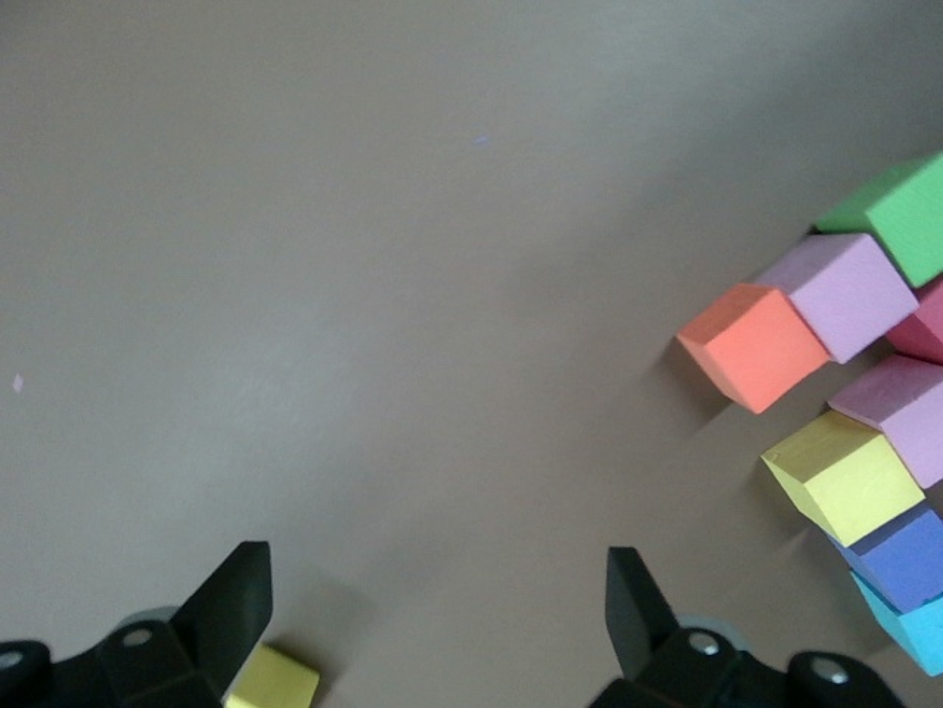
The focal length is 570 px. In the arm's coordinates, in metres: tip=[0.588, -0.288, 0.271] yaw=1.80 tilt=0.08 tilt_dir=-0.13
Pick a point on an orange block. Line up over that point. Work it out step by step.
Orange block: at (752, 342)
Going straight down, the gripper lands at: (472, 383)
Error right in the image ≈ 0.183 m
Error up in the image ≈ 0.035 m
Image right, in the arm's axes = (cos(yaw), sin(yaw)) = (cos(1.80), sin(1.80)) = (-0.227, 0.974)
Image up, in the arm's axes = (-sin(yaw), cos(yaw)) = (-0.974, -0.227)
Move = error right × image right + error up × image up = 0.183 × (-0.227, 0.974) + 0.035 × (-0.974, -0.227) = (-0.076, 0.170) m
Target = tip + move = (0.588, -0.288) + (-0.076, 0.170) = (0.512, -0.118) m
Distance to move = √((-0.076)² + 0.170²) = 0.186 m
Already lined up (within 0.02 m)? 0.186 ≥ 0.02, so no
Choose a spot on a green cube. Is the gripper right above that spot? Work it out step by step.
Green cube: at (899, 207)
Going straight down, the gripper lands at: (472, 383)
Error right in the image ≈ 0.269 m
Error up in the image ≈ 0.118 m
Image right, in the arm's axes = (cos(yaw), sin(yaw)) = (cos(1.80), sin(1.80)) = (-0.227, 0.974)
Image up, in the arm's axes = (-sin(yaw), cos(yaw)) = (-0.974, -0.227)
Move = error right × image right + error up × image up = 0.269 × (-0.227, 0.974) + 0.118 × (-0.974, -0.227) = (-0.176, 0.235) m
Target = tip + move = (0.588, -0.288) + (-0.176, 0.235) = (0.412, -0.053) m
Distance to move = √((-0.176)² + 0.235²) = 0.294 m
Lined up (within 0.02 m)? 0.294 ≥ 0.02, so no
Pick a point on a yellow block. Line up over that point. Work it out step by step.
Yellow block: at (840, 471)
Going straight down, the gripper lands at: (472, 383)
Error right in the image ≈ 0.251 m
Error up in the image ≈ -0.055 m
Image right, in the arm's axes = (cos(yaw), sin(yaw)) = (cos(1.80), sin(1.80)) = (-0.227, 0.974)
Image up, in the arm's axes = (-sin(yaw), cos(yaw)) = (-0.974, -0.227)
Move = error right × image right + error up × image up = 0.251 × (-0.227, 0.974) + (-0.055) × (-0.974, -0.227) = (-0.003, 0.257) m
Target = tip + move = (0.588, -0.288) + (-0.003, 0.257) = (0.585, -0.031) m
Distance to move = √((-0.003)² + 0.257²) = 0.257 m
Already lined up (within 0.02 m)? 0.257 ≥ 0.02, so no
